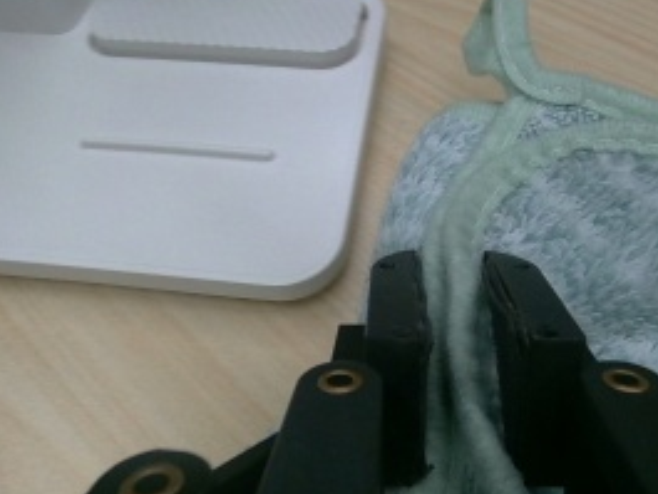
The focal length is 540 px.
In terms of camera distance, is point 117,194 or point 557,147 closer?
point 557,147

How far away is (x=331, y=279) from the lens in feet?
0.478

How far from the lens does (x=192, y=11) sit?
195mm

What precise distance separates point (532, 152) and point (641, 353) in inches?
1.58

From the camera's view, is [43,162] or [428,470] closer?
[428,470]

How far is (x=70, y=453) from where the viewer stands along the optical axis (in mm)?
127

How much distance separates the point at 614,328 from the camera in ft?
0.273

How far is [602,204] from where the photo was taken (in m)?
0.089

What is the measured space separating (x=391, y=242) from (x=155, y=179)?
0.289ft

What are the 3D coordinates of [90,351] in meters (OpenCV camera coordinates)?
(-0.058, 0.026, 0.141)

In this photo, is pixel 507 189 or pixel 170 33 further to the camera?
pixel 170 33

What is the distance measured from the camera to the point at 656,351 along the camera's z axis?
0.080m

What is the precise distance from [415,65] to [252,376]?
4.96 inches

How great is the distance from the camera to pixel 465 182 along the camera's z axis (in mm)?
100

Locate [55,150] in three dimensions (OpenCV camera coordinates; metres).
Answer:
(-0.081, -0.029, 0.175)

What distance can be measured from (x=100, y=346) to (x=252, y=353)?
0.125 ft

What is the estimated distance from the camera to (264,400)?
12.9 centimetres

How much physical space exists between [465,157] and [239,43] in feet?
0.341

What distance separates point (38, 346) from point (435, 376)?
4.20 inches

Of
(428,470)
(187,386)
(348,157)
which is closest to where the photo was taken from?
(428,470)

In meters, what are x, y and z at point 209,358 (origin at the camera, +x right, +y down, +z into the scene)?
(-0.029, 0.027, 0.137)

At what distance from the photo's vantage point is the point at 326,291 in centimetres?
14.5

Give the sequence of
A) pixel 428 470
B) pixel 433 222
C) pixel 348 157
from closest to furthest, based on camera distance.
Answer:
1. pixel 428 470
2. pixel 433 222
3. pixel 348 157
